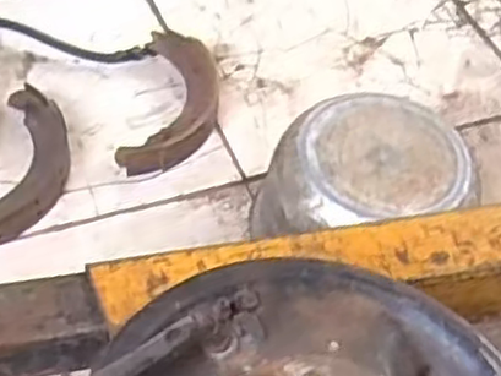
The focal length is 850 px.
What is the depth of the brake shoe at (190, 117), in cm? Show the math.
Opposite edges: (178, 33), (136, 175)
Real span across the view ≈ 17.7 cm
Span in the image = √((178 − 136)² + (175 − 33)²) = 148 px
Depth = focal length × real span / span in the image = 850 × 17.7 / 148 = 101.7 cm
